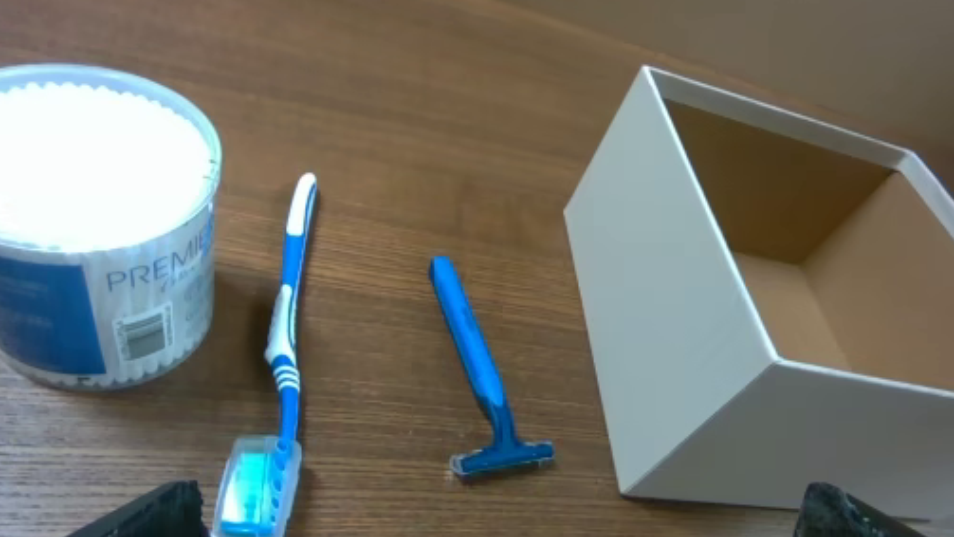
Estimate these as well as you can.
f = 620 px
If the white-lidded round jar gets towed away from the middle of the image, which side goes first, left or right? -> left
Rotating the image by a half turn, which half holds the white-lidded round jar, left or right? -> right
